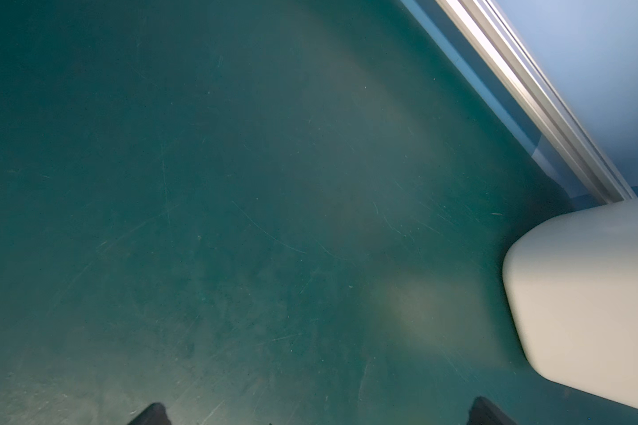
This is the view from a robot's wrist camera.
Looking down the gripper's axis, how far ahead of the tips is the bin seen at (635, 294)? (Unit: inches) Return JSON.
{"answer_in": 6.7}
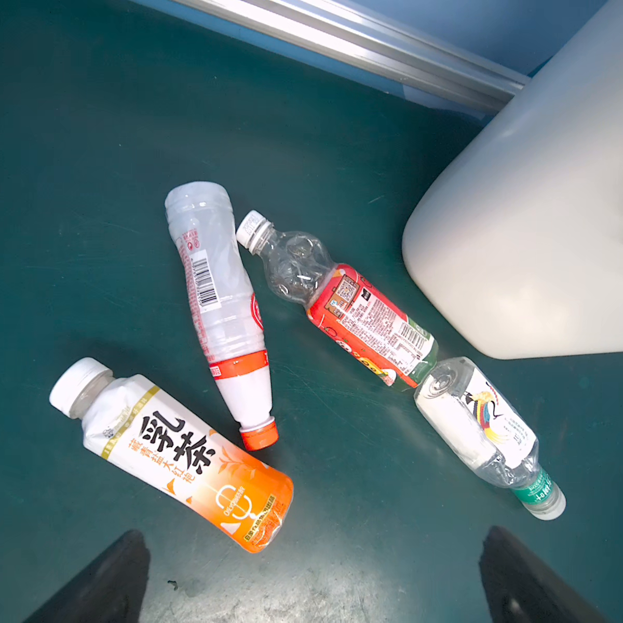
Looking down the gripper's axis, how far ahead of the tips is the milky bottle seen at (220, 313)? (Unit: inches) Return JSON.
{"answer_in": 7.4}
